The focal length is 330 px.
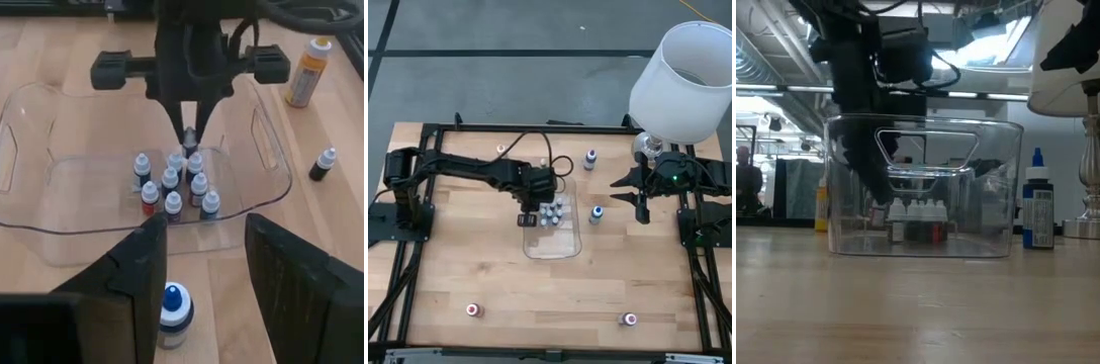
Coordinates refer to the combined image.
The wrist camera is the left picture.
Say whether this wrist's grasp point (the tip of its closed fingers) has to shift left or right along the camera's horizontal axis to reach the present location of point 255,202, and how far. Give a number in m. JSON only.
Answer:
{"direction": "right", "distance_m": 0.080}

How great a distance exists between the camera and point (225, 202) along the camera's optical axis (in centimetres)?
39.2

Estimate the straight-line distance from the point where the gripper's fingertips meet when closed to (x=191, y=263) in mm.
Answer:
243

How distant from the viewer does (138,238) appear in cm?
8.6

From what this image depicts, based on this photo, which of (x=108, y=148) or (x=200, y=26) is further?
(x=108, y=148)

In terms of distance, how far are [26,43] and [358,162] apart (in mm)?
564

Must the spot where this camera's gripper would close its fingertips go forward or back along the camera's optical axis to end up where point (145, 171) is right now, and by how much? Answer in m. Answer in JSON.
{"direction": "forward", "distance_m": 0.261}

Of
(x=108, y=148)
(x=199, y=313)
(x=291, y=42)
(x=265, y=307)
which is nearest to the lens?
(x=265, y=307)

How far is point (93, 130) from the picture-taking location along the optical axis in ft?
1.474

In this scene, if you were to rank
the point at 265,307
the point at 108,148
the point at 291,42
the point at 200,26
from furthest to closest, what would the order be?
the point at 291,42, the point at 108,148, the point at 200,26, the point at 265,307

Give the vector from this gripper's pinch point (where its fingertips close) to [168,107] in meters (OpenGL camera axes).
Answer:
(-0.022, 0.094, -0.223)

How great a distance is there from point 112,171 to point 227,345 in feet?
0.766

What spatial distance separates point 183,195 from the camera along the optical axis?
389 mm

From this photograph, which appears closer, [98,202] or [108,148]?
[98,202]

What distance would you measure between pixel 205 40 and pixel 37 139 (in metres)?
0.275

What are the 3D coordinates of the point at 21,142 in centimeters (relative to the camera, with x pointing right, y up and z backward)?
(-21.1, 5.3, -42.6)

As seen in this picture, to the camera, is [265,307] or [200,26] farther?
[200,26]

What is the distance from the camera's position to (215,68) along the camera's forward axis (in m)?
0.266

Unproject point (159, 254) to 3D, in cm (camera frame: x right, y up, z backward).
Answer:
(-0.6, -1.9, -8.8)

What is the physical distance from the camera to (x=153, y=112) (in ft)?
1.562

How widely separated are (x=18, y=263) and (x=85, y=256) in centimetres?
6.7

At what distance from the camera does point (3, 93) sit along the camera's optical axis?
0.484 m

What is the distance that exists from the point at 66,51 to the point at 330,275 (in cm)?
59.3

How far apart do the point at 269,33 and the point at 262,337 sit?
53.9 cm

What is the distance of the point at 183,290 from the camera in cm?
23.9

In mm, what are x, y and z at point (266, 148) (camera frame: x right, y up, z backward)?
(114, 44, -448)

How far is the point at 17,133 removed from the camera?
0.432m
